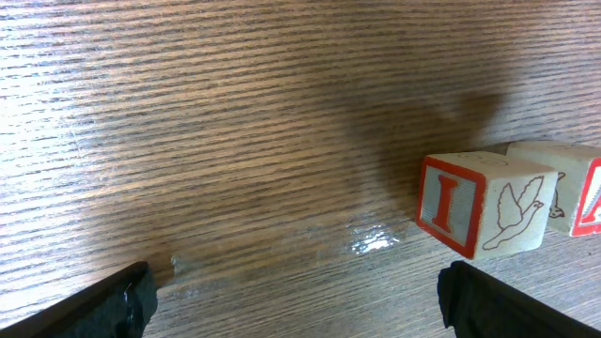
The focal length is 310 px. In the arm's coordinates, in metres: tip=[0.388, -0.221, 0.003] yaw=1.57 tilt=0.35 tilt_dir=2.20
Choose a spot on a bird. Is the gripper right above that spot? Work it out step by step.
Bird: pixel (516, 209)
Where the gripper would land: (286, 252)
Error right in the image ~ 0.069 m
Error up in the image ~ 0.021 m
Image right, in the arm's axes = (cos(yaw), sin(yaw)) = (cos(1.57), sin(1.57)) = (0.001, 1.000)
Image up, in the arm's axes = (-sin(yaw), cos(yaw)) = (-1.000, 0.001)
Move = error right * image right + error up * image up = 0.069 * (0.001, 1.000) + 0.021 * (-1.000, 0.001) = (-0.021, 0.069) m
Goal = tip + move = (0.388, -0.221) + (-0.021, 0.069) = (0.367, -0.152) m
Length of the move = sqrt((-0.021)**2 + 0.069**2) = 0.072 m
Lined up (within 0.02 m)? 0.072 >= 0.02, so no
